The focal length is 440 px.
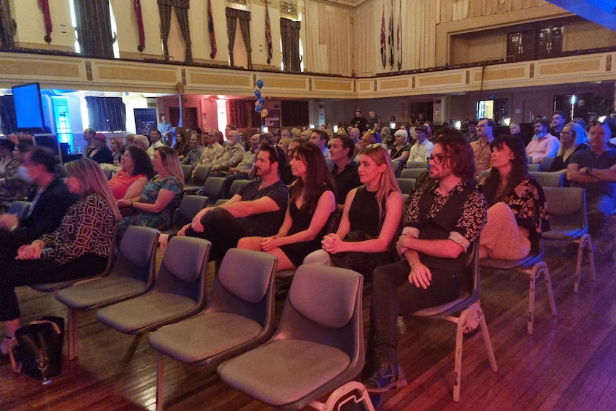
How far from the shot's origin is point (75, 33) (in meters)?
11.7

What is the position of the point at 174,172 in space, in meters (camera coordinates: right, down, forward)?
(-1.16, -0.29, 3.87)

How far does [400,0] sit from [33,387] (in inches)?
688

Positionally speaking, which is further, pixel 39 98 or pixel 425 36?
pixel 425 36

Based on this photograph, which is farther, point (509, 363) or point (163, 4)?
point (163, 4)

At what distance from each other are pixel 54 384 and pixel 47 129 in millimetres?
6444

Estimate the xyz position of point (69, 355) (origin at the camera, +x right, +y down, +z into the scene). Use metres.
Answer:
(-1.41, 0.88, 2.62)

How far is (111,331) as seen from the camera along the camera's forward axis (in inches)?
118

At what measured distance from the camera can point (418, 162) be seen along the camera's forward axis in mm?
5675

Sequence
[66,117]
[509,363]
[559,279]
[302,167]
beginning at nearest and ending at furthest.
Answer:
[509,363], [302,167], [559,279], [66,117]

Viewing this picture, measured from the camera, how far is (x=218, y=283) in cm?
219

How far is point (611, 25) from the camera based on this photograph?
25.8 ft

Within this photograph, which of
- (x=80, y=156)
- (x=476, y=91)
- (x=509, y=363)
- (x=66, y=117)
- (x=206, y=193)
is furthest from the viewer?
(x=476, y=91)

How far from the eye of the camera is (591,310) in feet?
9.92

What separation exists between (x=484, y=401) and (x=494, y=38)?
16395 mm

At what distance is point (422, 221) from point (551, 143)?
4.37 meters

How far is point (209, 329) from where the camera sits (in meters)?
1.96

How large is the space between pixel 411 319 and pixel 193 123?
1369 cm

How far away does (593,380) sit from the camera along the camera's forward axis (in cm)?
222

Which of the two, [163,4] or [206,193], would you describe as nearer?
[206,193]

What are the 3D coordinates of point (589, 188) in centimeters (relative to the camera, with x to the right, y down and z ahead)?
(260, -15, 409)

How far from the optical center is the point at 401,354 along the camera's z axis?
257 centimetres

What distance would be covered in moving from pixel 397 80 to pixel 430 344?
14.2m
